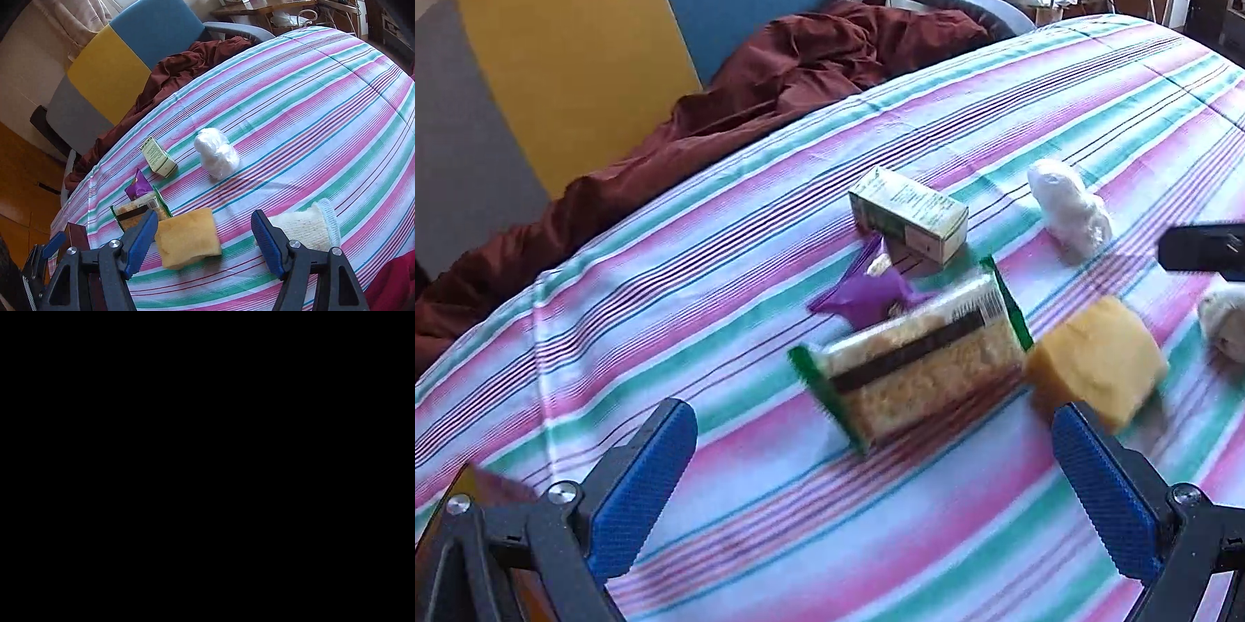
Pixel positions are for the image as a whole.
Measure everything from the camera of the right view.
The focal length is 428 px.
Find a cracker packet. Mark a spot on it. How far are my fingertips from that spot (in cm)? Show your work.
Where the fingertips would meet: at (872, 387), depth ≈ 13.1 cm
Cracker packet: at (920, 363), depth ≈ 19.0 cm
Ahead = object depth − fingertip depth = 19.0 − 13.1 = 5.9 cm
Right of the fingertips ≈ 2.2 cm
Down from the fingertips ≈ 0.5 cm
Distance = √(ahead² + right² + down²) = √(5.9² + 2.2² + 0.5²) = 6.3 cm
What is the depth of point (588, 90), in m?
0.61
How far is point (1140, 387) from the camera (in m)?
0.16
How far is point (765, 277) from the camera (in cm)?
26.6
